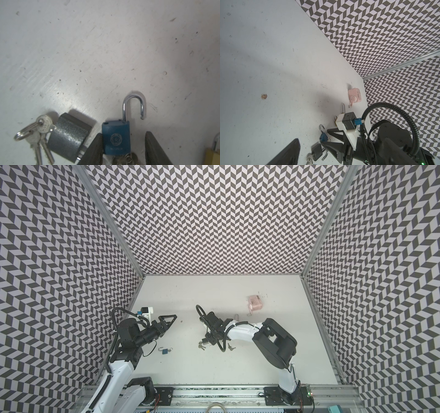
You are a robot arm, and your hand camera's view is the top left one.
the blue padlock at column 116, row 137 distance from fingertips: 12 millimeters.
